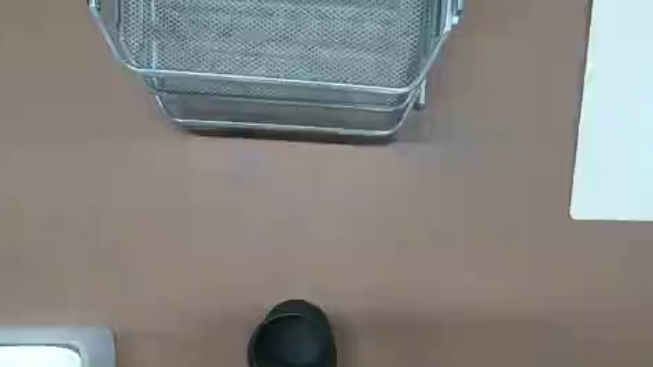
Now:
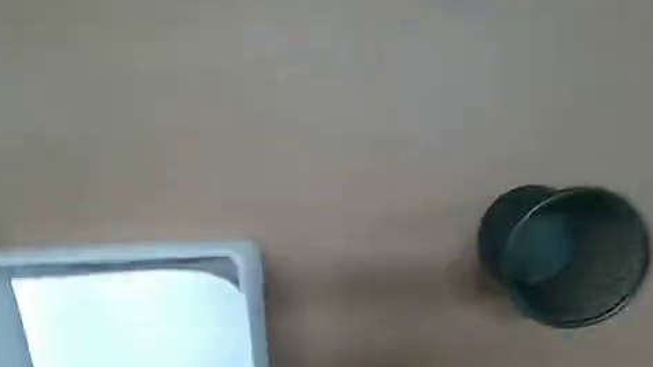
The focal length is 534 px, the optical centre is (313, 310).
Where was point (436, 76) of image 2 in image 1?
[226, 229]
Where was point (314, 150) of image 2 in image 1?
[148, 272]
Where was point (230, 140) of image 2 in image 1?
[92, 263]
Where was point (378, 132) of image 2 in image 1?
[190, 262]
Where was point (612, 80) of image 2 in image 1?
[337, 236]
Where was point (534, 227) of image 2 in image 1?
[294, 327]
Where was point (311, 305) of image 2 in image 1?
out of view
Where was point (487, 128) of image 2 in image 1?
[260, 262]
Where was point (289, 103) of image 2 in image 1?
[131, 241]
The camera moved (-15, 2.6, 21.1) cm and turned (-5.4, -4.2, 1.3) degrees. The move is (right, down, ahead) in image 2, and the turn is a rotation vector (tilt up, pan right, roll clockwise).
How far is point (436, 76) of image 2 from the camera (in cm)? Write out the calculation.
Match in image 1: (226, 229)
Lens distortion: small
Corrected for the turn = (226, 229) rotated by (5.4, 4.2, -1.3) degrees = (262, 179)
Parallax in x = 262 − 436 = -174 px
Pixels from centre = 262 − 313 = -51 px
Depth = (focal length × move right − pixels from centre × move ahead) ÷ parallax = (534 × (-15) − (-51) × 21.1) ÷ (-174) = (-8010 − (-1076.1)) ÷ (-174) = -6933.9 ÷ (-174) = 39.9 cm
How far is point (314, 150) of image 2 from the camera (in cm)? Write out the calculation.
Match in image 1: (148, 272)
Lens distortion: small
Corrected for the turn = (148, 272) rotated by (5.4, 4.2, -1.3) degrees = (187, 225)
Parallax in x = 187 − 314 = -127 px
Pixels from centre = 187 − 313 = -126 px
Depth = (focal length × move right − pixels from centre × move ahead) ÷ parallax = (534 × (-15) − (-126) × 21.1) ÷ (-127) = (-8010 − (-2658.6)) ÷ (-127) = -5351.4 ÷ (-127) = 42.1 cm
